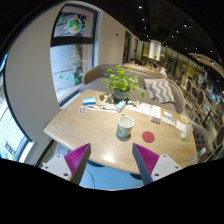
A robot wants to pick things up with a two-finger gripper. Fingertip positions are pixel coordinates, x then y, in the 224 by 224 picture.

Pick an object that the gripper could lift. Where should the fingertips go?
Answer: [[116, 124], [132, 129]]

